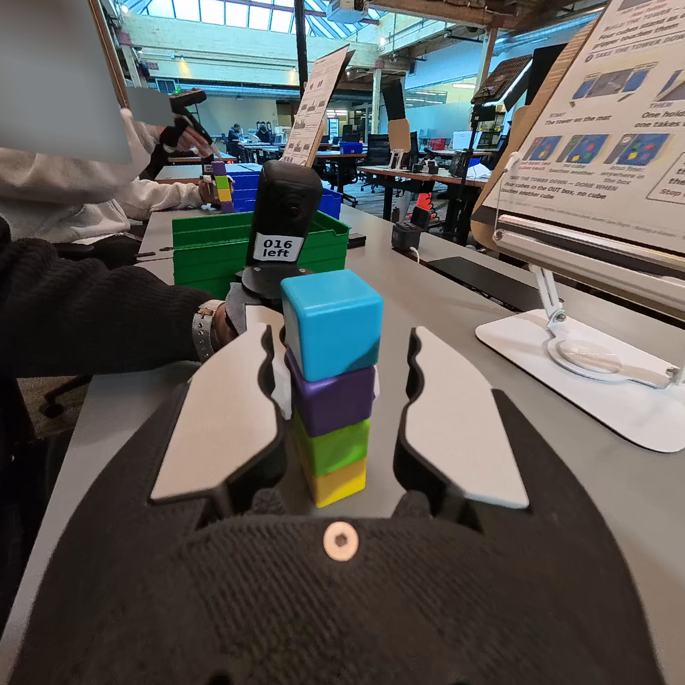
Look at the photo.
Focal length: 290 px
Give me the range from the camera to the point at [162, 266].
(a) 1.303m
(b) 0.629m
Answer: b
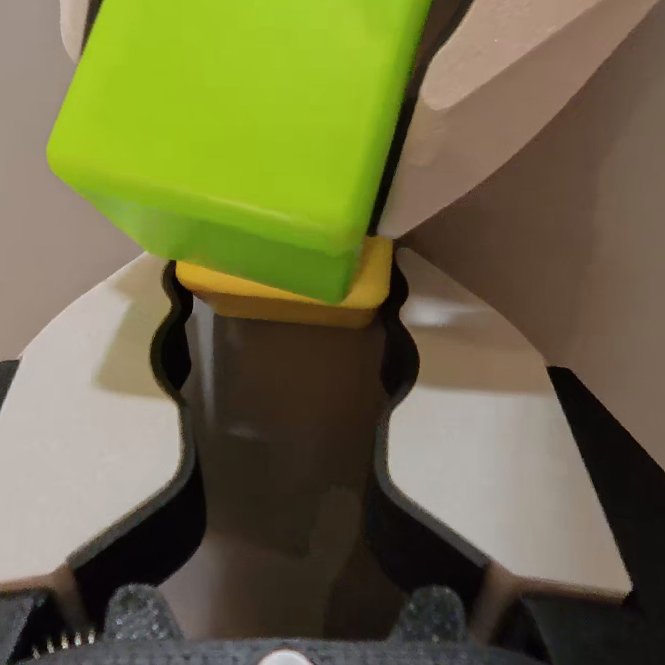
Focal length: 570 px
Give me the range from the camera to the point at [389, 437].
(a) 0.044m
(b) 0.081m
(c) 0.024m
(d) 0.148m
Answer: b
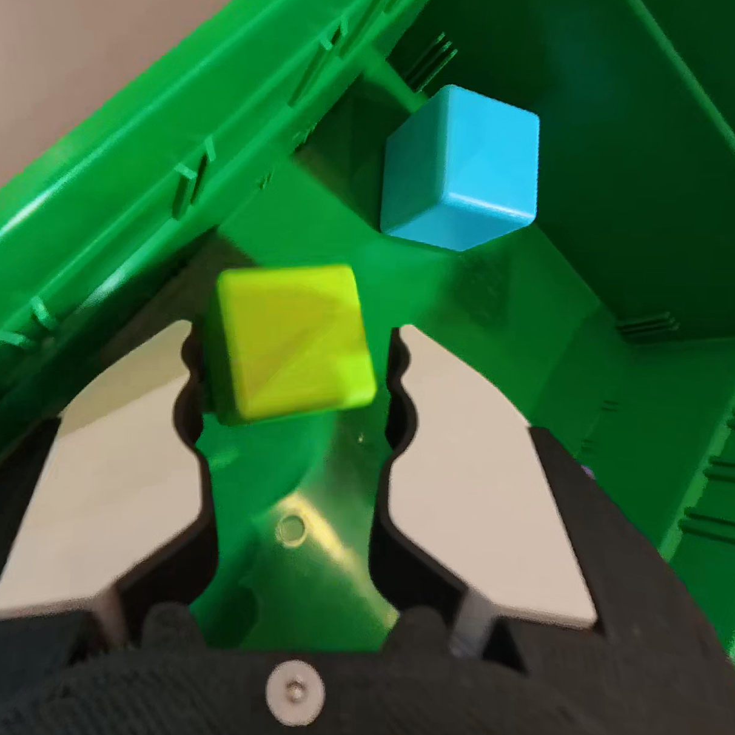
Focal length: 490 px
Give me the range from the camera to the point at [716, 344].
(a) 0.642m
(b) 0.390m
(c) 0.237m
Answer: c
